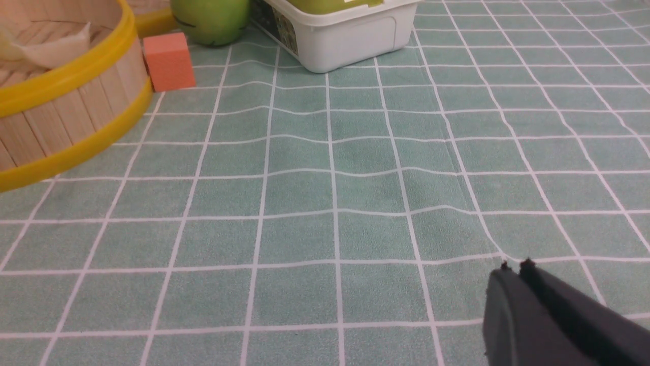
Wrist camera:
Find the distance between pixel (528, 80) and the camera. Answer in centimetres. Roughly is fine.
42
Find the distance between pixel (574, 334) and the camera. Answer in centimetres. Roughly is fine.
8
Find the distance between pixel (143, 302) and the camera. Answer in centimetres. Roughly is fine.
25
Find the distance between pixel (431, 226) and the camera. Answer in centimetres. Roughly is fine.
29
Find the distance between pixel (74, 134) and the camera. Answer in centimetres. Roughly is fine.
32
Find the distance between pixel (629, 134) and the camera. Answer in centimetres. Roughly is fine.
36
